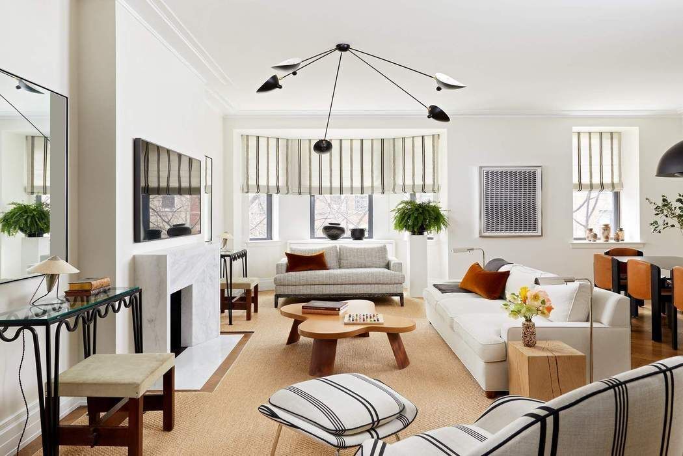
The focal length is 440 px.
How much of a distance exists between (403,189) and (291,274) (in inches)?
101

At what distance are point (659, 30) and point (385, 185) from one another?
14.8 feet

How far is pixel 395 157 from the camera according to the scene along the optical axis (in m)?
7.62

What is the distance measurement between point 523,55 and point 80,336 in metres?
4.53

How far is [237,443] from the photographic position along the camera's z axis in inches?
94.6

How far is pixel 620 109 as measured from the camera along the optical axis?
6.55 metres

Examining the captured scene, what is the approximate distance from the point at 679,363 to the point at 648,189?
6.86m

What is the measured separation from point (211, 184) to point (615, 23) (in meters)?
4.62

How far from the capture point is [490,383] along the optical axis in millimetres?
3000

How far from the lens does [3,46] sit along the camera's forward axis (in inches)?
88.3

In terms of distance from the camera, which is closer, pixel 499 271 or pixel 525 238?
pixel 499 271

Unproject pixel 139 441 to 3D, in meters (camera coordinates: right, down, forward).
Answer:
(-0.97, 1.02, 2.12)

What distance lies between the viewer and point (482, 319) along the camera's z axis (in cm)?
348

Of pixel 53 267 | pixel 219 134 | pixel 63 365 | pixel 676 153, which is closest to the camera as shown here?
pixel 53 267

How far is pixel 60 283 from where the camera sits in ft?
9.09

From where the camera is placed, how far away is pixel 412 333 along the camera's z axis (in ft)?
15.2

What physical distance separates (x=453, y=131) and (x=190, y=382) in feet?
16.7

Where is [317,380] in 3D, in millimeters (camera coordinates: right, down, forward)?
(-125, 800, 2320)

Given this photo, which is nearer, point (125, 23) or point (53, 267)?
point (53, 267)

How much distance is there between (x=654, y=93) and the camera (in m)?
5.72

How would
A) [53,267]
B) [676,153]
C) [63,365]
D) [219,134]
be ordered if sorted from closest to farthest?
[53,267] → [63,365] → [676,153] → [219,134]

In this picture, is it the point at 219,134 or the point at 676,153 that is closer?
the point at 676,153

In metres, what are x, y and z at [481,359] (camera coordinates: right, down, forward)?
(0.97, 0.91, 3.04)
